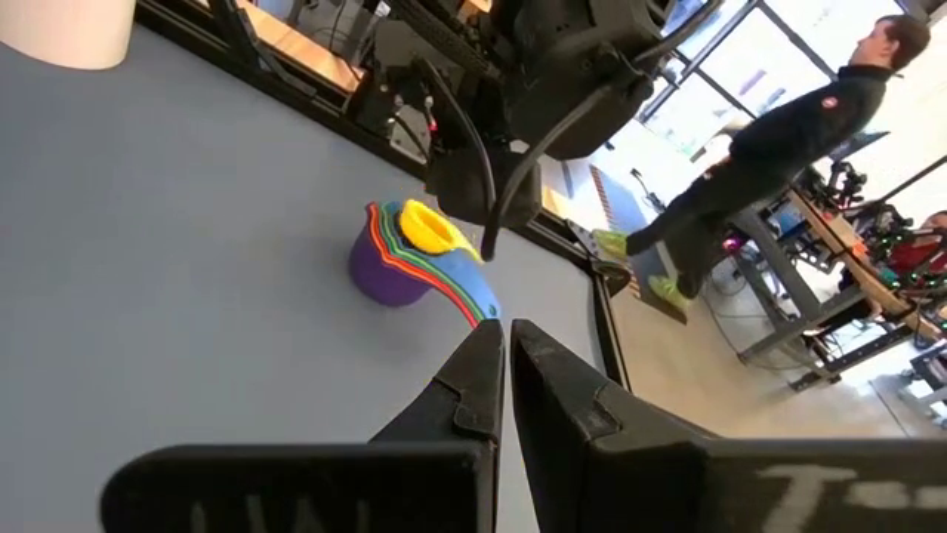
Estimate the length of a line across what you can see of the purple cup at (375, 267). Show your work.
Physical size ≈ 7.0 cm
Edge pixels: (355, 245), (409, 303)
Apparent size = √((409 − 355)² + (303 − 245)²) = 79 px
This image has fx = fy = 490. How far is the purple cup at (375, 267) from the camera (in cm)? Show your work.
Distance = focal length × physical size / apparent size = 490 × 7.0 / 79 = 43.4 cm
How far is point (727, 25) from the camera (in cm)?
440.4
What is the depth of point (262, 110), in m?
0.511
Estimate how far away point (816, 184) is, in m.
3.405
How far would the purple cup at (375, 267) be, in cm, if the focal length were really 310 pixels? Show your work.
Distance = focal length × physical size / apparent size = 310 × 7.0 / 79 = 27.5 cm
